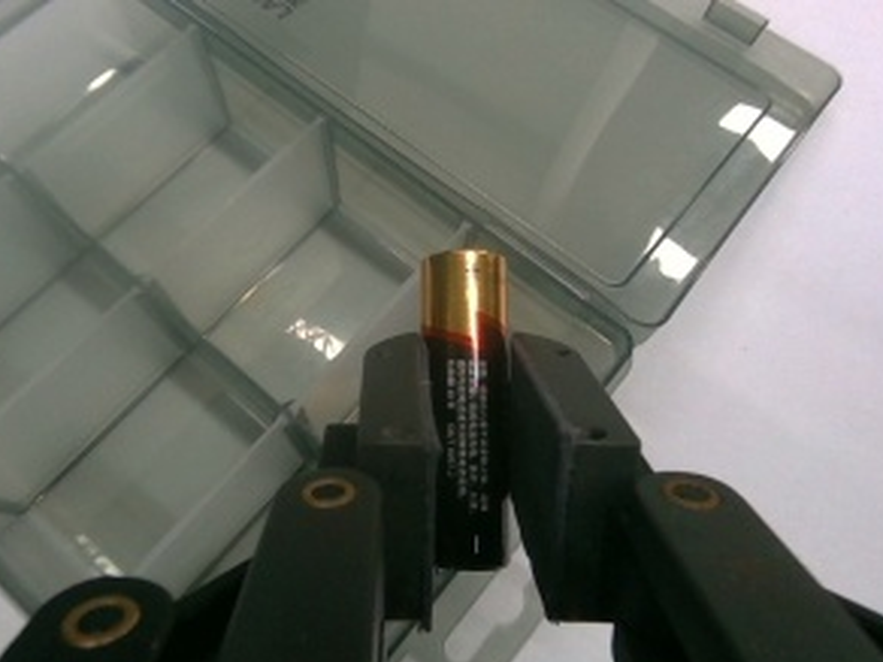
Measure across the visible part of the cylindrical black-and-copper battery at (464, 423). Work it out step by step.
Real size ≈ 4.3 cm
Edge pixels: (464, 252), (464, 566)
Size in pixels = 566 - 252 = 314 px
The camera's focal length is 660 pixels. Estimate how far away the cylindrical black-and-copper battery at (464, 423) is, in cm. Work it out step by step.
Depth = focal length × real size / size in pixels = 660 × 4.3 / 314 = 9.0 cm
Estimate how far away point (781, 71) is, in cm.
21.9
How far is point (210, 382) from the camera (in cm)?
18.7
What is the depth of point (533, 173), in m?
0.211
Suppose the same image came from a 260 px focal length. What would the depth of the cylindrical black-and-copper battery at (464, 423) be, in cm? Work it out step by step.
Depth = focal length × real size / size in pixels = 260 × 4.3 / 314 = 3.6 cm
